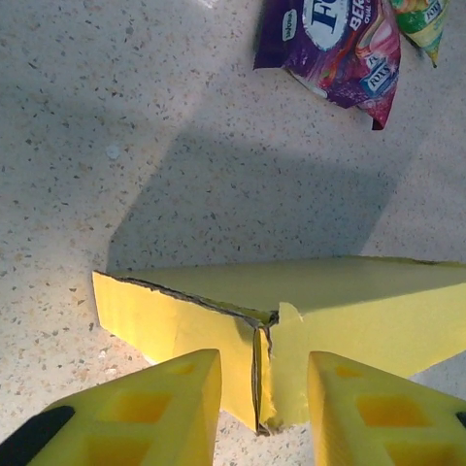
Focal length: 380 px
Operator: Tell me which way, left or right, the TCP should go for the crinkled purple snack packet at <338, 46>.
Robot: right
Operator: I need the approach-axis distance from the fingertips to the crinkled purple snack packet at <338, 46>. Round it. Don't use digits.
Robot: twenty-four centimetres
